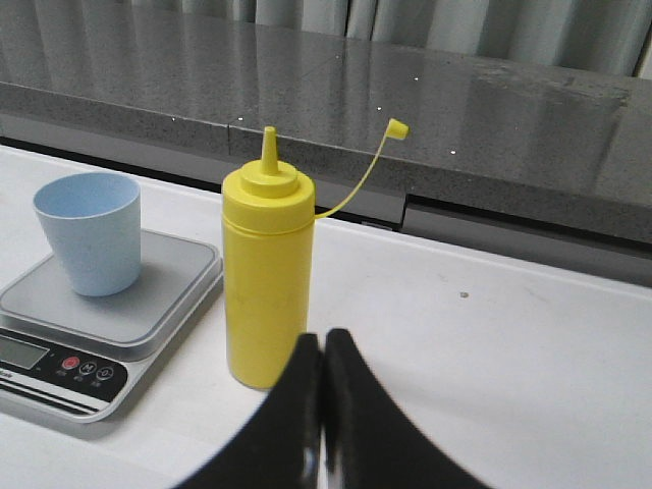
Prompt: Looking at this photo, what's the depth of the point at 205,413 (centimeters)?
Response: I'd estimate 37.1 centimeters.

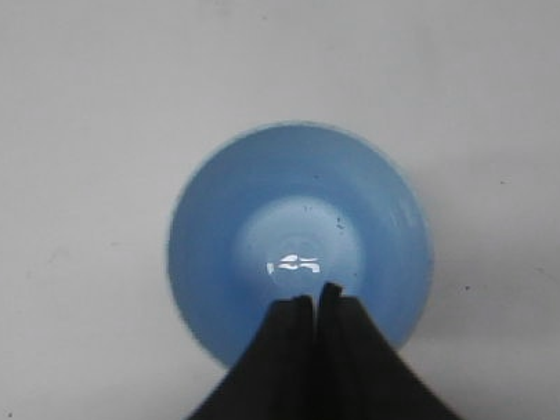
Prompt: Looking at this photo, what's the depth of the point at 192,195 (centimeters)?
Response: I'd estimate 20.3 centimeters.

